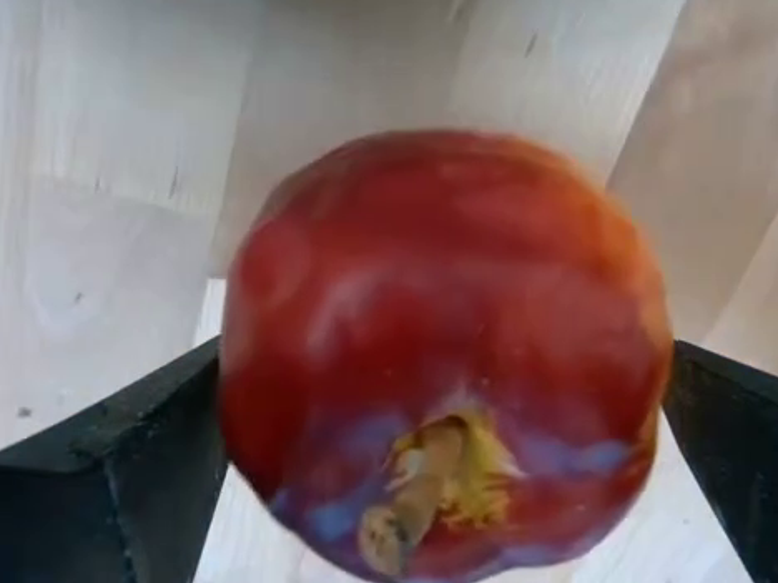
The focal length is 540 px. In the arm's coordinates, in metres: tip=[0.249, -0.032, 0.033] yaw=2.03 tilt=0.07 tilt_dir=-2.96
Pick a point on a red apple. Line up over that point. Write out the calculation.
Red apple: pixel (446, 352)
Spot straight below the gripper: (462, 373)
Offset right in the image ≈ -0.006 m
Offset up in the image ≈ 0.020 m
Image right, in the arm's axes = (cos(yaw), sin(yaw)) = (cos(2.03), sin(2.03)) = (-0.443, 0.896)
Image up, in the arm's axes = (-sin(yaw), cos(yaw)) = (-0.896, -0.443)
Move = offset right × image right + offset up × image up = -0.006 × (-0.443, 0.896) + 0.020 × (-0.896, -0.443) = (-0.015, -0.014) m
New position = tip + move = (0.249, -0.032) + (-0.015, -0.014) = (0.234, -0.046) m
Length of the move = √((-0.015)² + (-0.014)²) = 0.021 m
Lined up to begin with (within 0.02 m)? 0.021 ≥ 0.02, so no
